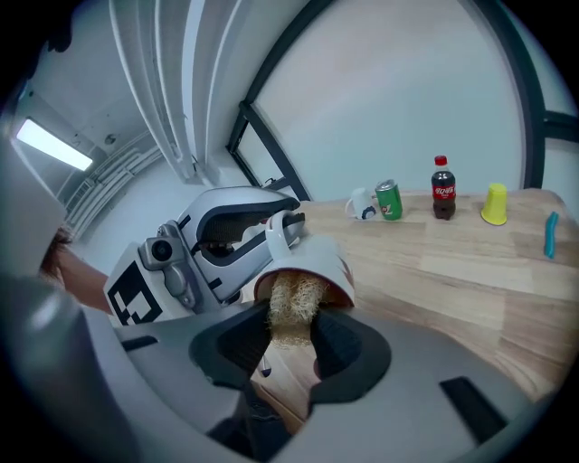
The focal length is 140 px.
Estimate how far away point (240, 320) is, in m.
0.07
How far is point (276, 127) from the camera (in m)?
1.01
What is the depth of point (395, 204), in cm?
32.5
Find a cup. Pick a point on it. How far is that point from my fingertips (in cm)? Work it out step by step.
Where the fingertips would meet: pixel (282, 297), depth: about 10.7 cm
Cup: pixel (360, 200), depth: about 42.0 cm
Forward = object depth - fingertip depth = 42.0 - 10.7 = 31.3 cm
Right of the fingertips: about 24.1 cm
Down from the fingertips: about -16.5 cm
Straight-line distance = sqrt(forward^2 + right^2 + down^2) = sqrt(31.3^2 + 24.1^2 + (-16.5)^2) = 42.8 cm
